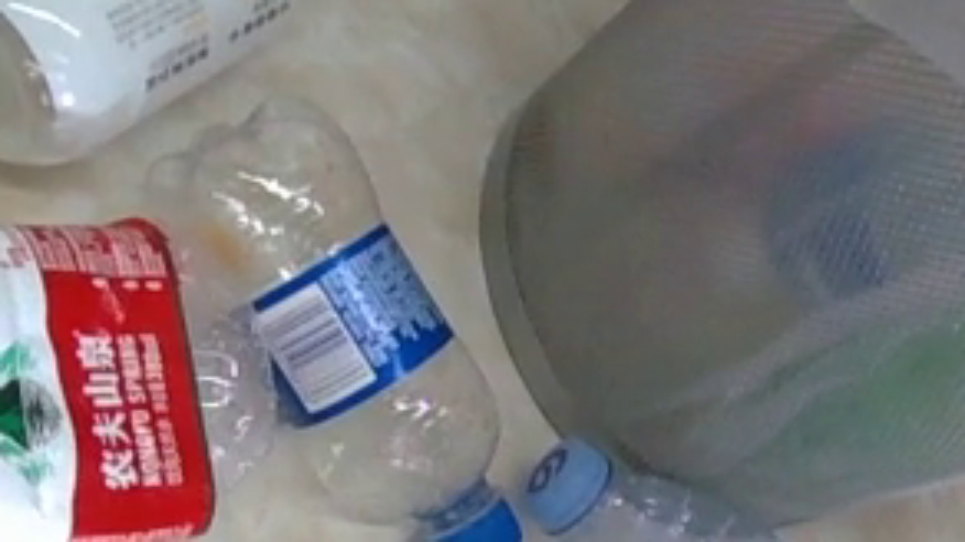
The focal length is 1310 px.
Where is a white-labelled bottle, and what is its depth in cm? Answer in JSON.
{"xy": [67, 11], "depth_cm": 33.6}
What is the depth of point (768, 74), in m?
0.381
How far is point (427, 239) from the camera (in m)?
0.480
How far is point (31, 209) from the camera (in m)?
0.379
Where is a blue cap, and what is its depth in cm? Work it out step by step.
Location: (573, 474)
Edge pixels: (535, 517), (600, 451)
Size in pixels = sqrt((600 - 535)^2 + (517 - 451)^2) = 93 px
Physical size ≈ 3.1 cm
Depth = focal length * physical size / size in pixels = 1310 * 3.1 / 93 = 43.7 cm
